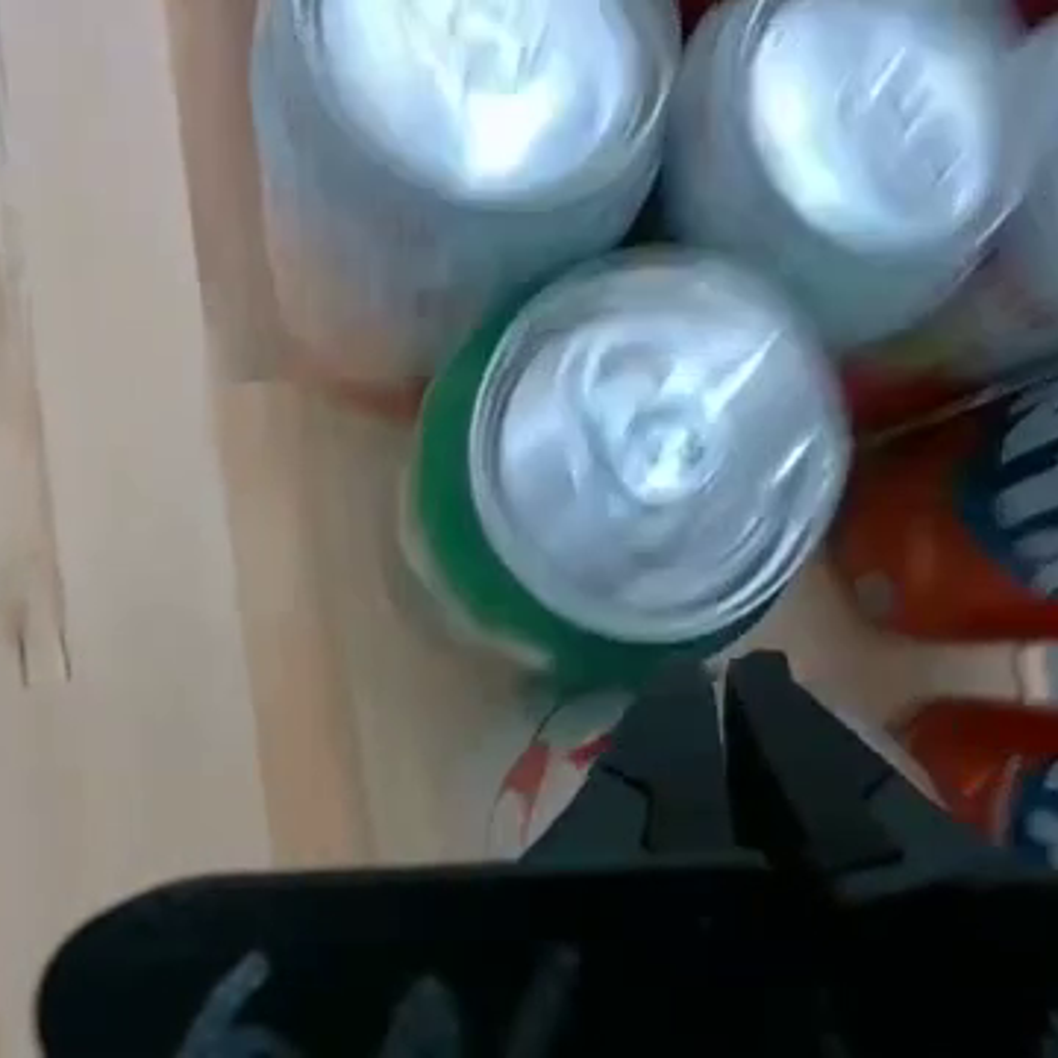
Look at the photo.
Q1. Let's figure out how wide the green can seen at (633, 445) is. A rough figure will do. Tell me briefly.
A1. Looks like 0.07 meters.

Q2. Which one is deeper in the image, the green can seen at (633, 445) or the silver can seen at (841, 171)? Answer in a sentence.
A2. The silver can is further away.

